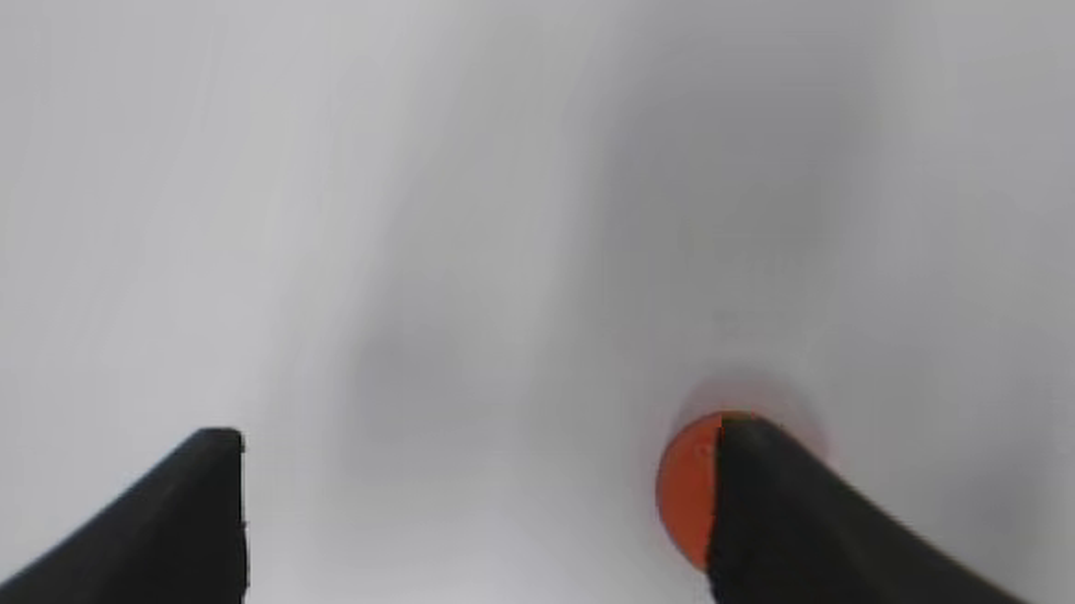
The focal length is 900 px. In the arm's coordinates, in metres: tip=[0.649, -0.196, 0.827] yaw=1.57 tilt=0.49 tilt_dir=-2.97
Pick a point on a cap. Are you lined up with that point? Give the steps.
Cap: at (687, 487)
Where the gripper would land: (501, 451)
Error right in the image ≈ 0.034 m
Error up in the image ≈ -0.006 m
Image right, in the arm's axes = (cos(yaw), sin(yaw)) = (cos(1.57), sin(1.57)) = (0.001, 1.000)
Image up, in the arm's axes = (-sin(yaw), cos(yaw)) = (-1.000, 0.001)
Move = error right × image right + error up × image up = 0.034 × (0.001, 1.000) + (-0.006) × (-1.000, 0.001) = (0.006, 0.034) m
New position = tip + move = (0.649, -0.196) + (0.006, 0.034) = (0.655, -0.162) m
Distance to move = √(0.006² + 0.034²) = 0.035 m
Lined up (within 0.02 m)? 0.035 ≥ 0.02, so no
